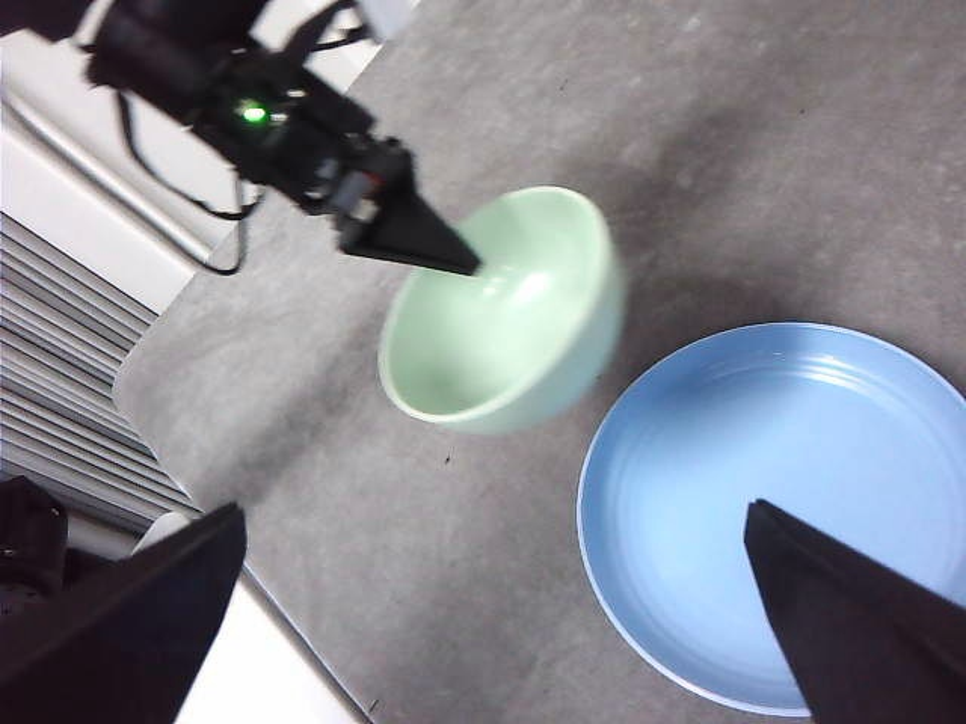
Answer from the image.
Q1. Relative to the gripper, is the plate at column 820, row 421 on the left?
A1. no

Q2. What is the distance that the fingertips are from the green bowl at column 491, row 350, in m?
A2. ~0.296 m

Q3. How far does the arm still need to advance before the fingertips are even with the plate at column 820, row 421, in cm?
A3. ~22.6 cm

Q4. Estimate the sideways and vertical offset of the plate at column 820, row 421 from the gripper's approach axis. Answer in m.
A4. right 0.174 m, down 0.092 m

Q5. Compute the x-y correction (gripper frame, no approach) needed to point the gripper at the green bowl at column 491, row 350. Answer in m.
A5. left 0.003 m, down 0.073 m

